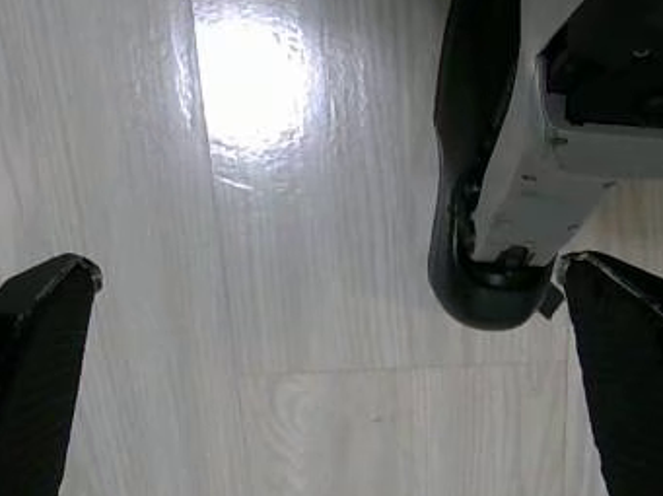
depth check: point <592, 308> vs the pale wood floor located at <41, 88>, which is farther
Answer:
pale wood floor located at <41, 88>
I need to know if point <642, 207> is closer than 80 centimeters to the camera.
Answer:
yes
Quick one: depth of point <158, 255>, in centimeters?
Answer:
51.4
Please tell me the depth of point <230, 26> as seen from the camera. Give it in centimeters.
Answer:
45.6
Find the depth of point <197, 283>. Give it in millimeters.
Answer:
520
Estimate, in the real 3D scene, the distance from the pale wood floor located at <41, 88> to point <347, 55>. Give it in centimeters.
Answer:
18.8
